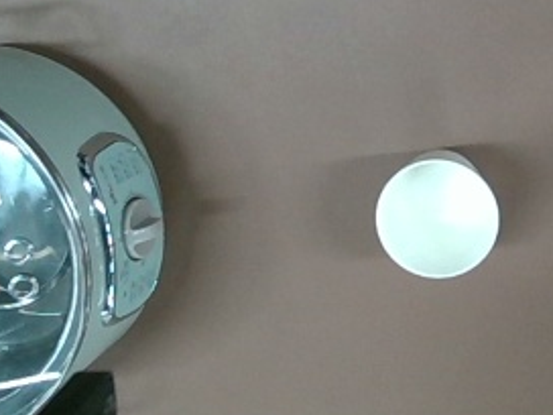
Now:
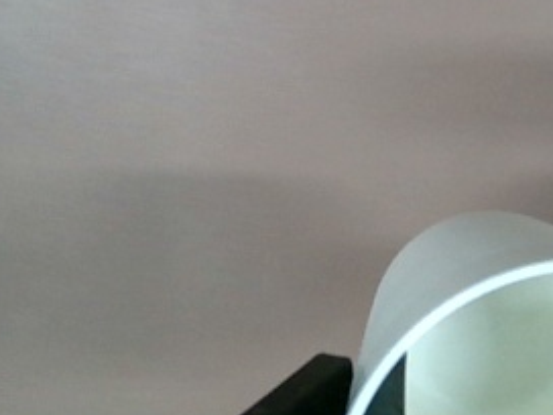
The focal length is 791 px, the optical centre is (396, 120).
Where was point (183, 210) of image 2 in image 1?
[452, 77]
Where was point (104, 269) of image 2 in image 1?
[414, 114]
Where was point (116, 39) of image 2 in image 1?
out of view
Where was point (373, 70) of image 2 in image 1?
out of view
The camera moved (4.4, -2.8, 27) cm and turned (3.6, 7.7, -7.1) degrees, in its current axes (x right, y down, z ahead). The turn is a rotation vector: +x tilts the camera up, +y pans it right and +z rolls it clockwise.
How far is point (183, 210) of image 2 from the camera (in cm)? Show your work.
In image 1: (452, 77)
Lens distortion: small
Without the rotation = (452, 77) rotated by (-3.6, -7.7, 7.1) degrees = (348, 127)
Disparity in x = 348 - 183 = 165 px
Pixels from centre = 348 - 396 = -48 px
Depth = (focal length · move right - pixels from centre · move ahead) / disparity = (791 · 4.4 - (-48) · 27) / 165 = (3480.4 - (-1296)) / 165 = 4776.4 / 165 = 28.9 cm
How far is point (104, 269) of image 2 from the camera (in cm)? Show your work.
In image 1: (414, 114)
Lens distortion: small
Without the rotation = (414, 114) rotated by (-3.6, -7.7, 7.1) degrees = (305, 159)
Disparity in x = 305 - 104 = 201 px
Pixels from centre = 305 - 396 = -91 px
Depth = (focal length · move right - pixels from centre · move ahead) / disparity = (791 · 4.4 - (-91) · 27) / 201 = (3480.4 - (-2457)) / 201 = 5937.4 / 201 = 29.5 cm
